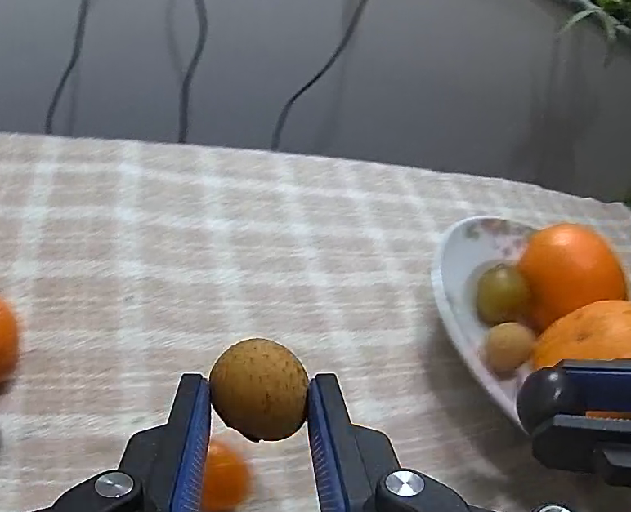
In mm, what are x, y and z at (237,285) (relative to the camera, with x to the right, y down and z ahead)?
(-37, 14, 239)

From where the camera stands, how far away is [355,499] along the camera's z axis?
3.04 inches

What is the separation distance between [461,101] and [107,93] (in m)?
0.412

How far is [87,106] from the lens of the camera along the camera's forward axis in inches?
17.69

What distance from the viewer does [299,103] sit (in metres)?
0.526

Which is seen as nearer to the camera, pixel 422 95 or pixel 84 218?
pixel 84 218

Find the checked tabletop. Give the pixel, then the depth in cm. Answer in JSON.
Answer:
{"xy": [105, 224], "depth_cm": 23.5}

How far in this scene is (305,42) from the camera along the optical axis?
0.477m

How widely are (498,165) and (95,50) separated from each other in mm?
546

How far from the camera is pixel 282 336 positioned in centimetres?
22.5

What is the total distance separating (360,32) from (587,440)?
461 mm

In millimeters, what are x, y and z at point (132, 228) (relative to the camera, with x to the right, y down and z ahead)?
(-91, -14, 240)

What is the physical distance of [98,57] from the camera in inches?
16.47

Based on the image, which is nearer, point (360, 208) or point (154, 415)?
point (154, 415)

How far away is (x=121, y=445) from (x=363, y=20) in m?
0.458

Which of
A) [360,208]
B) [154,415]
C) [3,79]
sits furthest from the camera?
[3,79]

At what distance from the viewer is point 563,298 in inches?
9.98

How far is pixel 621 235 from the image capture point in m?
0.470
